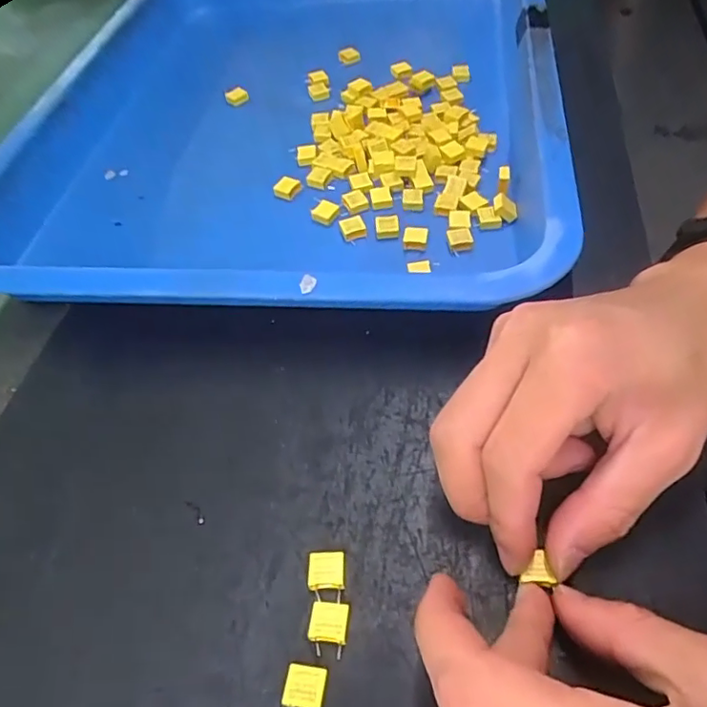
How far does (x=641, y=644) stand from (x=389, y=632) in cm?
8.3

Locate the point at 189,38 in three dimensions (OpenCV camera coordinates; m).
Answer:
(-0.139, -0.268, 0.499)

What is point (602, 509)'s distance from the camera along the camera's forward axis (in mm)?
195

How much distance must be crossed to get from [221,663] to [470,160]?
0.298 meters

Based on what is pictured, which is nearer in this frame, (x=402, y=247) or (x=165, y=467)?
(x=165, y=467)

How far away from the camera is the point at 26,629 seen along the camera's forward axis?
0.718 feet

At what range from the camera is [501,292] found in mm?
249

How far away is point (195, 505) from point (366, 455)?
7.5 centimetres

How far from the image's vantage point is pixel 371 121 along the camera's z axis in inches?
15.22

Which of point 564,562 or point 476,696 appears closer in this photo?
point 476,696

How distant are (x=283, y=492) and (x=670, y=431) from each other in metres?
0.150

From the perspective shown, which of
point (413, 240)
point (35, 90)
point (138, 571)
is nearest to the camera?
point (138, 571)

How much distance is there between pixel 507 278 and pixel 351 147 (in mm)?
160

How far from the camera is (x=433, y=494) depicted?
0.234m

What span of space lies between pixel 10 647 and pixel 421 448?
172 millimetres

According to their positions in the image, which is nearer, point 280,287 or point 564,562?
point 564,562

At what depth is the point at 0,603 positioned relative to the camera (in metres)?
0.228

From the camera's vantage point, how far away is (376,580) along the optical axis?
0.704ft

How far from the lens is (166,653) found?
208 millimetres

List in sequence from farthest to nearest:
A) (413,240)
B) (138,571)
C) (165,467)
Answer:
1. (413,240)
2. (165,467)
3. (138,571)

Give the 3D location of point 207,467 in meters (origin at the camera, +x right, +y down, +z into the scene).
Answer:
(-0.063, 0.050, 0.252)

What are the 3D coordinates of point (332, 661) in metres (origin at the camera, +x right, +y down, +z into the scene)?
(-0.007, 0.107, 0.199)

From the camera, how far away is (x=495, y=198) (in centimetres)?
32.6
